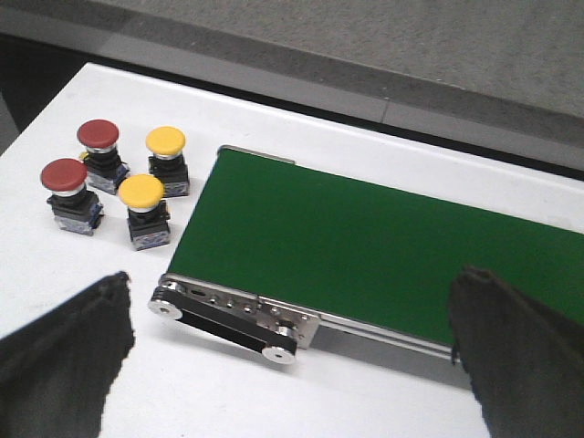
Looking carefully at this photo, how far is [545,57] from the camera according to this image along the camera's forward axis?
1.942 ft

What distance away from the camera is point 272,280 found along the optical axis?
1.197 feet

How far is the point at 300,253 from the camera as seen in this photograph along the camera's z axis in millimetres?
385

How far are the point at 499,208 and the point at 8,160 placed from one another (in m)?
0.562

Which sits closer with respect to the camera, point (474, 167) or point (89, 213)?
point (89, 213)

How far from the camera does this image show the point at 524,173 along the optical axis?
581mm

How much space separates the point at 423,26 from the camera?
1.985 ft

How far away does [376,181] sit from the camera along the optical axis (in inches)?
21.36

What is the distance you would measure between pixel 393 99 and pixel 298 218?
0.240 m

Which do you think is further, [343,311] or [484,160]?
[484,160]

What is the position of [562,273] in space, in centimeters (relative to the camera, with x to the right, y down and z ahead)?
(24.1, 6.7, 40.4)

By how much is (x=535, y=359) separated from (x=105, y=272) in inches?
16.28

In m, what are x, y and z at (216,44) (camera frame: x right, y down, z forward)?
(-0.094, -0.191, 0.556)

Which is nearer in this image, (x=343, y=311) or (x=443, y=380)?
(x=343, y=311)

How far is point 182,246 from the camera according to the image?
1.230 feet

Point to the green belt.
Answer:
[365, 247]

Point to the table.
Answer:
(157, 388)

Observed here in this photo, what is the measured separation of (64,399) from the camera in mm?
74

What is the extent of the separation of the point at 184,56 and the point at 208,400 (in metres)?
0.417
